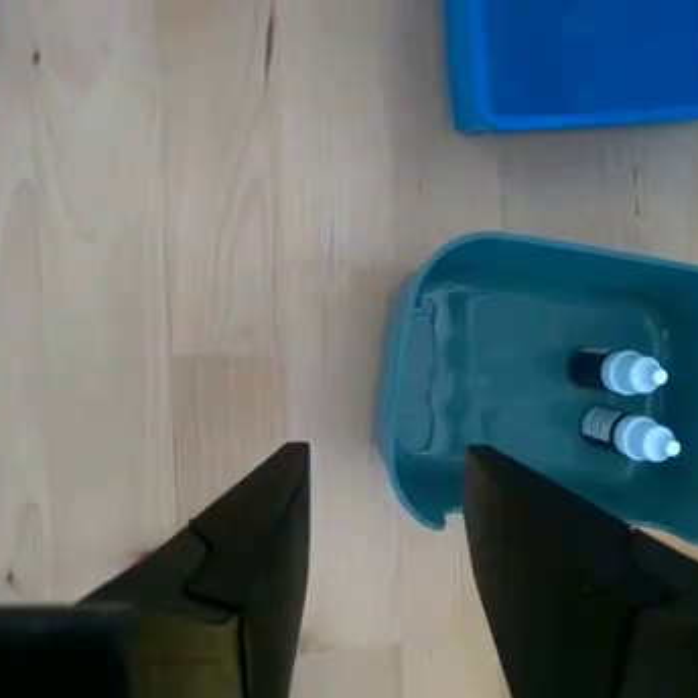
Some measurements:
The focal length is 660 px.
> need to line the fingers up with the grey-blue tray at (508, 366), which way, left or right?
Right.
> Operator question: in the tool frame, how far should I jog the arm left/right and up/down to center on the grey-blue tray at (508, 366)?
Right 6.6 centimetres; down 4.8 centimetres.
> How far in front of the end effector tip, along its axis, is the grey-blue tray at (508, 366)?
Approximately 17.4 centimetres.
